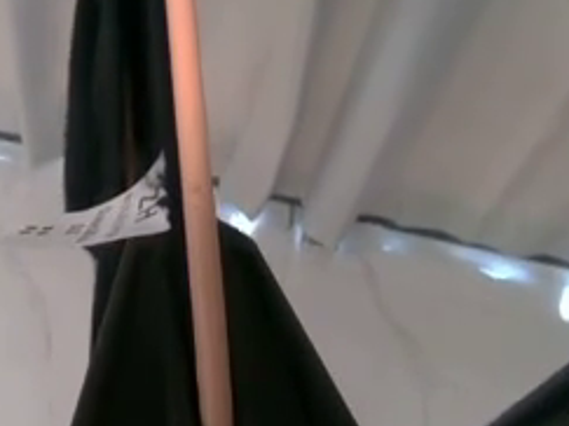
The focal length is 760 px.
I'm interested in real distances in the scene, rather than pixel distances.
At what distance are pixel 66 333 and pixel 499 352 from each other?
73.2cm

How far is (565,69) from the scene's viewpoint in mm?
1164

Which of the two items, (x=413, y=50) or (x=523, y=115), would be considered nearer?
(x=413, y=50)

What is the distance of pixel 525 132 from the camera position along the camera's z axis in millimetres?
1266

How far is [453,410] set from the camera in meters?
1.29

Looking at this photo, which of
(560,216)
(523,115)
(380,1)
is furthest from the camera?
(560,216)

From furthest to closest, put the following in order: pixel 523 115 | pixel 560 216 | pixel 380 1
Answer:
pixel 560 216
pixel 523 115
pixel 380 1

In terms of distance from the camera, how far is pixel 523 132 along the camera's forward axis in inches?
49.87

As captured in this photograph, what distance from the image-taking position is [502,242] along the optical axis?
146.3 centimetres

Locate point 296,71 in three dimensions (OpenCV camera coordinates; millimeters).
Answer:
(11, -210, 1185)

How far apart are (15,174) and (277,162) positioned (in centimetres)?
48.8

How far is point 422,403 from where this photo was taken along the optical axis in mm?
1289

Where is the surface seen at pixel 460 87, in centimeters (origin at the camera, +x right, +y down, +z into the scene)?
(24.6, -18.0, 120.4)

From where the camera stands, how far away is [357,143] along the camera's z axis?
1.21 m

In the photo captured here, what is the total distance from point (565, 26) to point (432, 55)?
17.2 centimetres

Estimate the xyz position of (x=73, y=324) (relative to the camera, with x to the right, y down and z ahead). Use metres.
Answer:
(-0.349, 0.185, 1.223)

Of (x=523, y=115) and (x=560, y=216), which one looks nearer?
(x=523, y=115)

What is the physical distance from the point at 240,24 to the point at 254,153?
0.743 feet

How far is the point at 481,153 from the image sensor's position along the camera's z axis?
131.0cm

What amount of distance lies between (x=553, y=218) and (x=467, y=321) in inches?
8.84

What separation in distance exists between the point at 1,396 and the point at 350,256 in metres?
0.66

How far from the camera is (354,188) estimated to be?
1276mm
